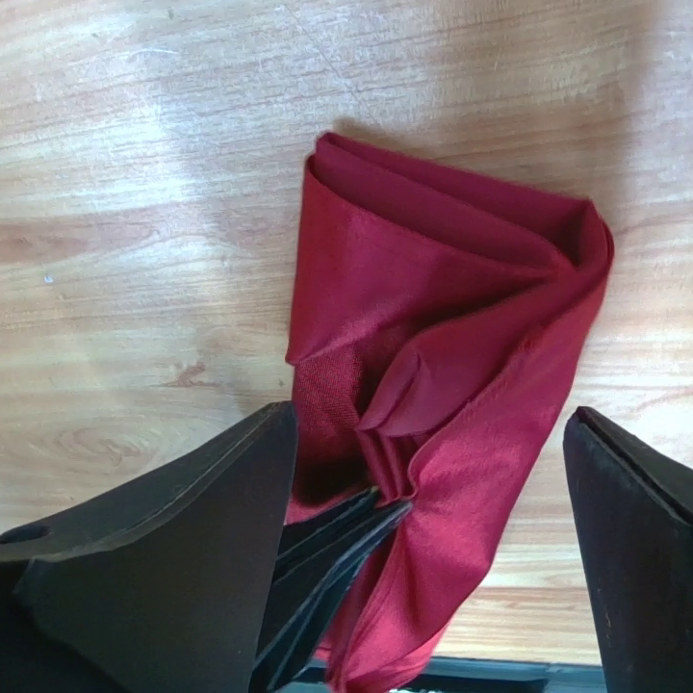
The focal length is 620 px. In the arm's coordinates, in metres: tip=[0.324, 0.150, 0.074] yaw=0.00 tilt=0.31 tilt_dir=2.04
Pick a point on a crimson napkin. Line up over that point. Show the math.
Crimson napkin: at (456, 261)
Where the gripper would land: (450, 313)
Offset right in the picture ≈ 0.002 m
Offset up in the picture ≈ 0.016 m
Picture right, in the arm's axes = (cos(yaw), sin(yaw)) = (cos(0.00), sin(0.00)) = (1.000, 0.000)
Picture up, in the arm's axes = (-sin(yaw), cos(yaw)) = (0.000, 1.000)
Move = offset right × picture right + offset up × picture up = 0.002 × (1.000, 0.000) + 0.016 × (0.000, 1.000) = (0.002, 0.016) m
New position = tip + move = (0.324, 0.150) + (0.002, 0.016) = (0.326, 0.166) m
Length of the move = √(0.002² + 0.016²) = 0.016 m
Already lined up (within 0.02 m)? 0.016 < 0.02, so yes
